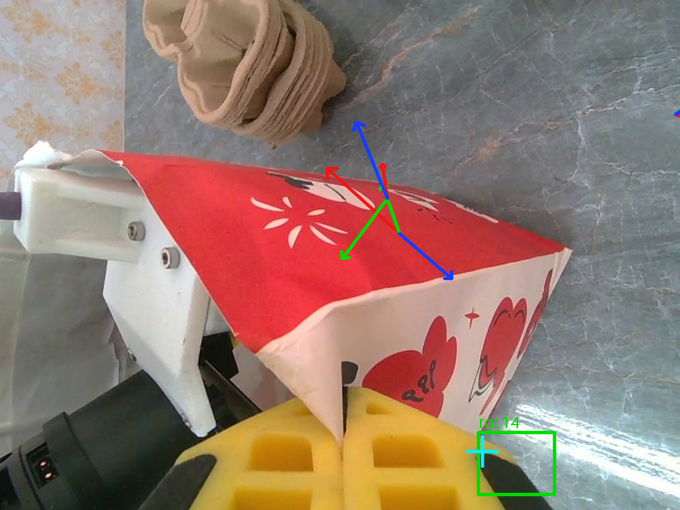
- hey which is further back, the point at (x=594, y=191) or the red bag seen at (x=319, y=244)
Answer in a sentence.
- The point at (x=594, y=191), it's more distant.
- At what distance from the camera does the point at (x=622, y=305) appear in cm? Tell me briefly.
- Depth: 26.2 cm.
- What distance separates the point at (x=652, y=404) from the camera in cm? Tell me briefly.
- Around 25.6 cm.
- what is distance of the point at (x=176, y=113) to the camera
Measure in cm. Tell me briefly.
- Roughly 53.2 cm from the viewpoint.
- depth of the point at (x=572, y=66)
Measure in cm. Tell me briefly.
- 27.1 cm or so.
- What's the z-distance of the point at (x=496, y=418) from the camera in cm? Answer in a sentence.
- I'd estimate 31.4 cm.
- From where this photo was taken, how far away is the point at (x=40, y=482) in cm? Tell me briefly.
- Around 12.0 cm.
